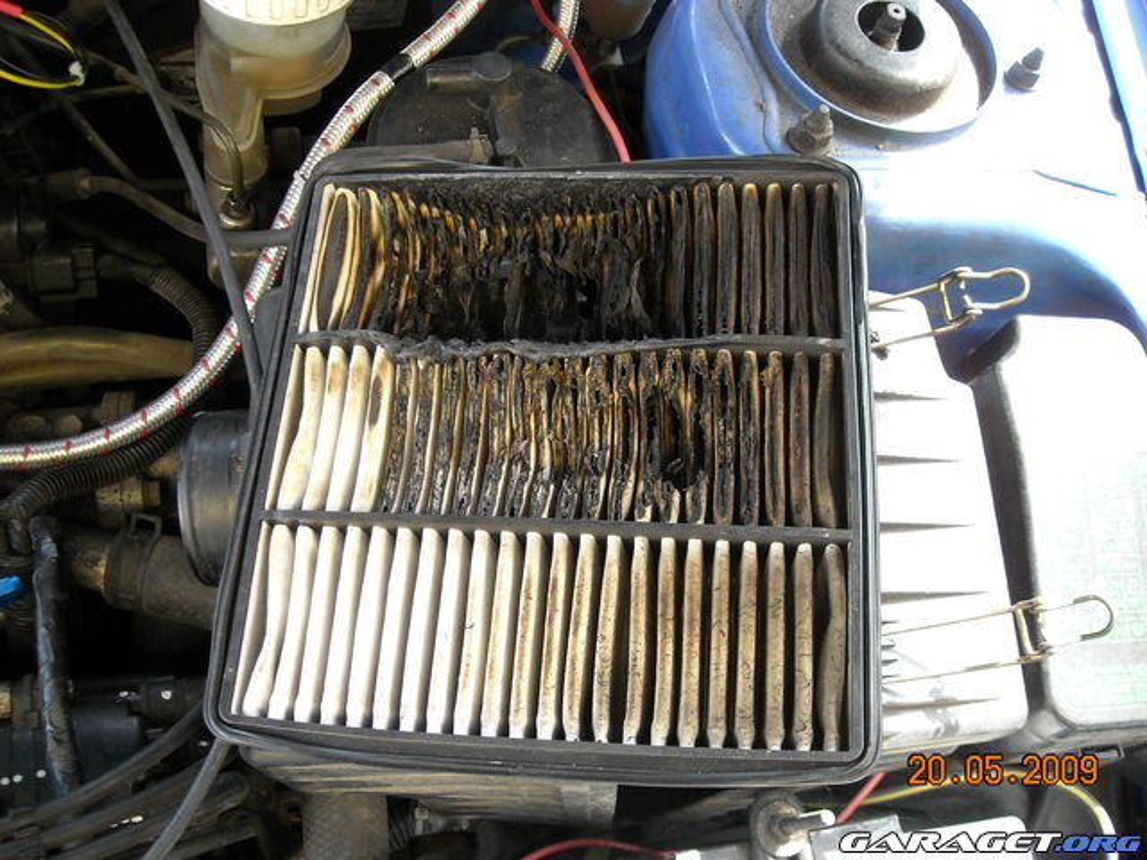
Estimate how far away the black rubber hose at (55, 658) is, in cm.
57.4
